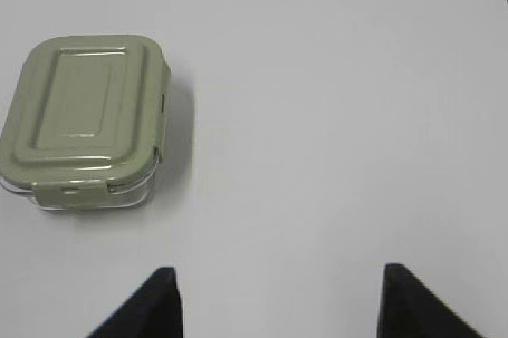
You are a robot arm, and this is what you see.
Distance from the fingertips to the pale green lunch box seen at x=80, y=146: 26.3 cm.
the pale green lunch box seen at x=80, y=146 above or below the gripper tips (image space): Above.
